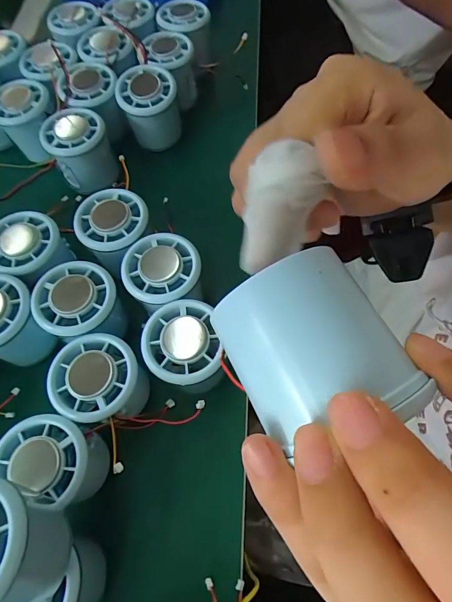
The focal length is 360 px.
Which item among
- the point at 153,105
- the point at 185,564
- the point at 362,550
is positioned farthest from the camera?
the point at 153,105

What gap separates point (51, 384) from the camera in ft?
0.77

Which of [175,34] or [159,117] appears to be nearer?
[159,117]

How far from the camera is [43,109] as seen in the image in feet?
1.14

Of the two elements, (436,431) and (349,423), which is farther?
(436,431)

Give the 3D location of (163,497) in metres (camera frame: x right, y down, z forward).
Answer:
(-0.044, 0.138, 0.255)

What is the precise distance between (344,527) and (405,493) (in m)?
0.01

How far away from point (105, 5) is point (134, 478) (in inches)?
19.63

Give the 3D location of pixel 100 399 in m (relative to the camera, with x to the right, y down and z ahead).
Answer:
(-0.079, 0.062, 0.229)

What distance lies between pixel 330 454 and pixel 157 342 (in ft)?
0.55

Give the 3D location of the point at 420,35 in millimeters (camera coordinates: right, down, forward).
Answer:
(295, -402, 551)

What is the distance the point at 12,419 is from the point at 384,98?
30.4cm

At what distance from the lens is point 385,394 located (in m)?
0.10

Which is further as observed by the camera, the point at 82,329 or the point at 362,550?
the point at 82,329

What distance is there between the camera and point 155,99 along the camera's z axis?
0.34m

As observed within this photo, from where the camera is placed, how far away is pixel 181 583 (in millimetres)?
231

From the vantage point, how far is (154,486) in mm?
258

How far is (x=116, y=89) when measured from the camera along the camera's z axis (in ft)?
1.14

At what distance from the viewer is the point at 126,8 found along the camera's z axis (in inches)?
16.39

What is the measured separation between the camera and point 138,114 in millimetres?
343

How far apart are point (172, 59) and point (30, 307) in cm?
28.5

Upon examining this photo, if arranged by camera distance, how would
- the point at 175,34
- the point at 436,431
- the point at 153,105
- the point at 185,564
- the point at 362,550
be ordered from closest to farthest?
the point at 362,550 → the point at 185,564 → the point at 436,431 → the point at 153,105 → the point at 175,34

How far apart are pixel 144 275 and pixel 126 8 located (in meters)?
0.36
